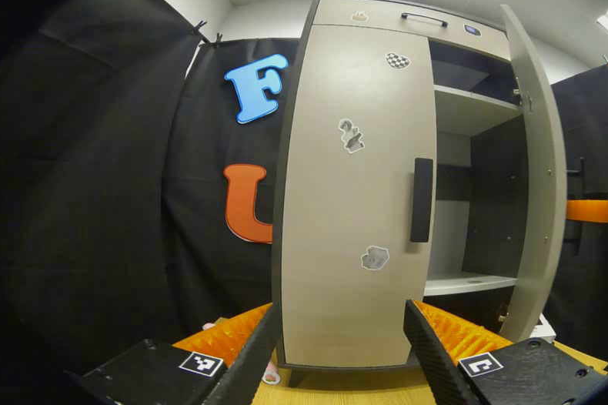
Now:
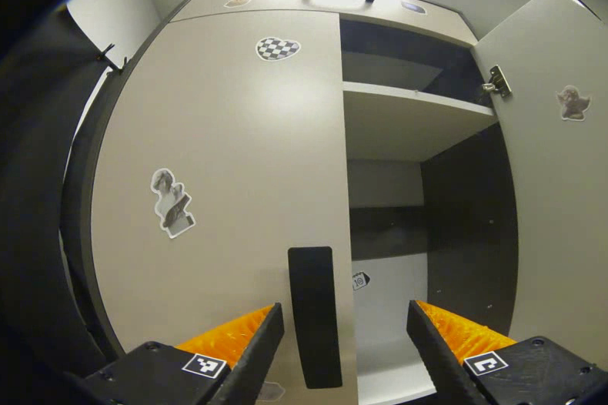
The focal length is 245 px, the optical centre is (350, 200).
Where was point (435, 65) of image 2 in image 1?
[485, 71]
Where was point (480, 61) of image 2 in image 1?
[514, 74]
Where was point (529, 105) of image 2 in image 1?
[537, 106]
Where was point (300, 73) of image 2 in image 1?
[411, 82]
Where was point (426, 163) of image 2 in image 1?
[474, 137]
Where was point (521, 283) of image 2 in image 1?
[526, 216]
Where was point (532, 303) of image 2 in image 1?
[532, 229]
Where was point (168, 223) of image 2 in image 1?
[347, 146]
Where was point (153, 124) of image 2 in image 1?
[333, 95]
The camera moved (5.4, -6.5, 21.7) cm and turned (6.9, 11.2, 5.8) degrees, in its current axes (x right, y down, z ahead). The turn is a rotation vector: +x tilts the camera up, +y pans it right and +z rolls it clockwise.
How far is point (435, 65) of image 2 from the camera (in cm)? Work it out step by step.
Same point in image 1: (485, 71)
Lens distortion: too large to triangulate
Estimated depth ~ 35.1 cm
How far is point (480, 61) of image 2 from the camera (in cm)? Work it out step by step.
Same point in image 1: (514, 74)
Lens distortion: too large to triangulate
Estimated depth ~ 27.7 cm
